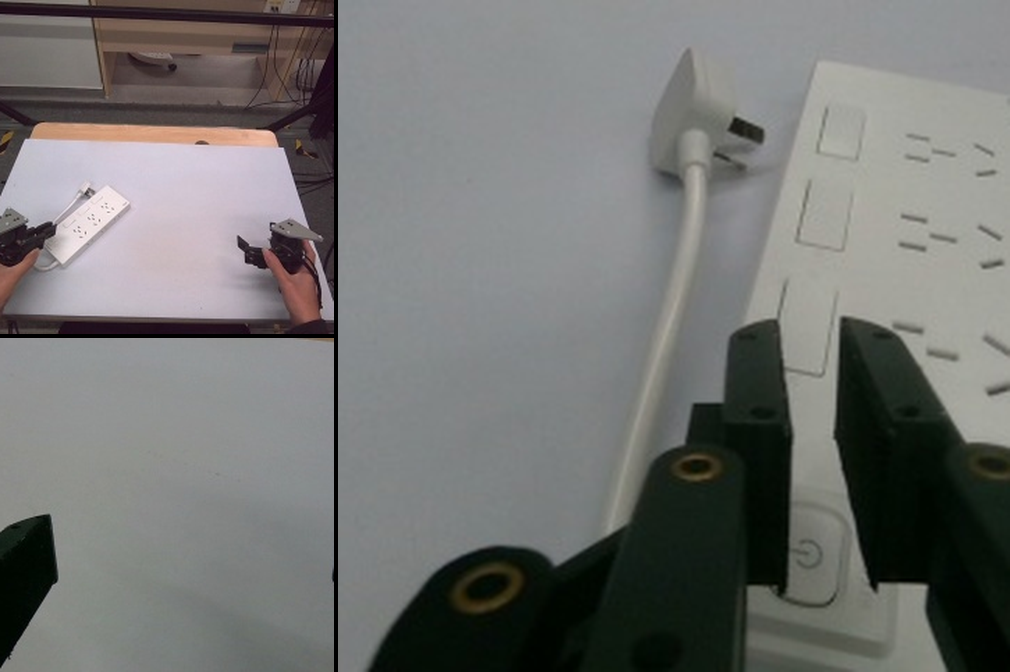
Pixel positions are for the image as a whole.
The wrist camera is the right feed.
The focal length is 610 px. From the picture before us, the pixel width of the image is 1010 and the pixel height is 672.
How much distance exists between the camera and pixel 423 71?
266 mm

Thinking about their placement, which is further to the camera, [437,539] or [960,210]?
[960,210]

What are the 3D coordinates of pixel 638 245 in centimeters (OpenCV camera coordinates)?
(-1.1, -3.0, 20.2)

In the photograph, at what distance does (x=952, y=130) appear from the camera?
0.666 feet

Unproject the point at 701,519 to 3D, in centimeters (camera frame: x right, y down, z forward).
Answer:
(0.3, 1.9, 6.2)

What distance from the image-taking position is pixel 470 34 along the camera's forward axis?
0.286 meters

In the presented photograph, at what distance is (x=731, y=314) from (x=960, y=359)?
0.068 metres

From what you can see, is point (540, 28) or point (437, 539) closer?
point (437, 539)

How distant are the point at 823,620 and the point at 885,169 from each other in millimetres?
139

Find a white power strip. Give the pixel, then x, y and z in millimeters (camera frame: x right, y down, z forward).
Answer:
(938,210), at (80, -38, 176)

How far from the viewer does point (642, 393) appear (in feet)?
0.487

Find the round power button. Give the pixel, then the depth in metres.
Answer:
(812,549), 0.113 metres

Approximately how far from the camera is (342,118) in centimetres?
24.4

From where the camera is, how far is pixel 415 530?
14.5 centimetres

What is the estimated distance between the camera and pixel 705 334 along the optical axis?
0.588 ft

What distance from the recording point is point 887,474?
72mm

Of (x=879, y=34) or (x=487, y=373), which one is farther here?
(x=879, y=34)

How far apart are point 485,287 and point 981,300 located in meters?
0.144

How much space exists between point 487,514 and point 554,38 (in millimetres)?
227
